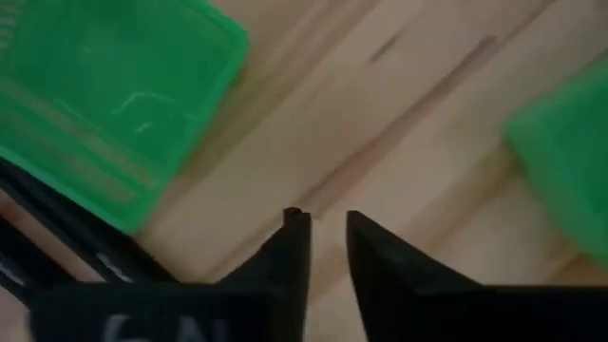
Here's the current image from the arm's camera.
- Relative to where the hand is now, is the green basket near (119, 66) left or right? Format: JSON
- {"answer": "left"}
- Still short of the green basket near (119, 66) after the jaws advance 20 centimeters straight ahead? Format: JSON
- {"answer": false}
